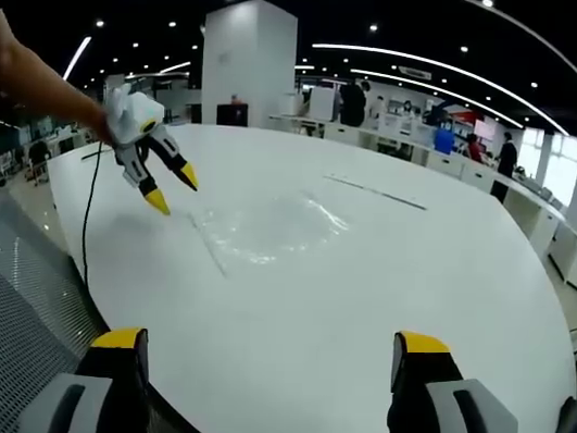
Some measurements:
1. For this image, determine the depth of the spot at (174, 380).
about 0.132 m
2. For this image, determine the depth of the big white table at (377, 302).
about 0.226 m
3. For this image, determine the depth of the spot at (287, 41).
about 2.063 m
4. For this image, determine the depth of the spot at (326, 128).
about 2.188 m
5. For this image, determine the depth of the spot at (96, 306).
about 0.170 m
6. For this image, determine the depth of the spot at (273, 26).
about 1.820 m
